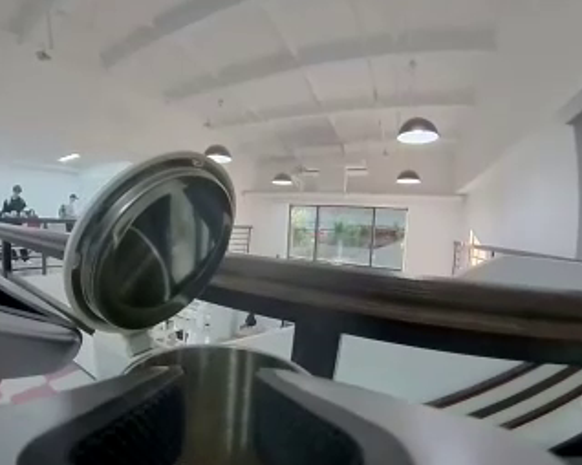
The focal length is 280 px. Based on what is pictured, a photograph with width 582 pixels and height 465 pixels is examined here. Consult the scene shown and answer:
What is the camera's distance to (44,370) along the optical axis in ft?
0.307

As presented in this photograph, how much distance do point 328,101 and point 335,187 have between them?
6.228ft

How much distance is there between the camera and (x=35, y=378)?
0.353 metres

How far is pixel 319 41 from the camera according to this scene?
3.491m

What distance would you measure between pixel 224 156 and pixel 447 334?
14.689 feet

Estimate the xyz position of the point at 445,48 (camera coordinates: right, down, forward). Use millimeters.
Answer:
(2236, -2457, 3326)

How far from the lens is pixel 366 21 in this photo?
3.057m

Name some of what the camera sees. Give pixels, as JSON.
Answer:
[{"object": "shiny lid", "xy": [154, 242]}]

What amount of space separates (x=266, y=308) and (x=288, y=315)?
0.106ft

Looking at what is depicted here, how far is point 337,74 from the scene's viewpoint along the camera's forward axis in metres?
4.142

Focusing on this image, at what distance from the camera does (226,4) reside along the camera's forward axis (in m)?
2.621

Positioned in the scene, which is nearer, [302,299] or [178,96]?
[302,299]

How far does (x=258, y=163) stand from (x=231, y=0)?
12.153ft

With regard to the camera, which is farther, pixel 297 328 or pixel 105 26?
pixel 105 26

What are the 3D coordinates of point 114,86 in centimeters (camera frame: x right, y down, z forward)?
(-299.2, -266.2, 387.8)

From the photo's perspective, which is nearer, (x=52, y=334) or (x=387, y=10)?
(x=52, y=334)

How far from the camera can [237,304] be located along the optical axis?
1.266ft

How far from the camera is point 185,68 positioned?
3904 millimetres
